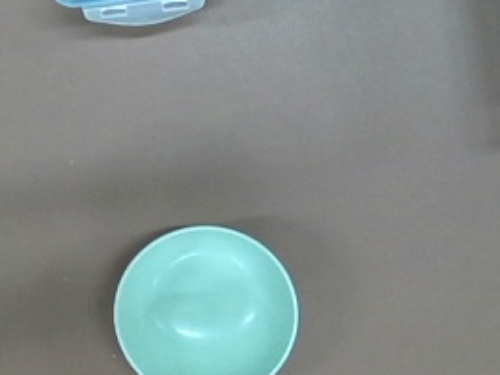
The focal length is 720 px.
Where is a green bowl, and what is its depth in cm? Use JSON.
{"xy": [204, 301], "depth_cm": 57.5}
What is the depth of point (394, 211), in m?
0.564
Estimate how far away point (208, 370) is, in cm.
56.3
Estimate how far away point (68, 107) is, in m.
0.571
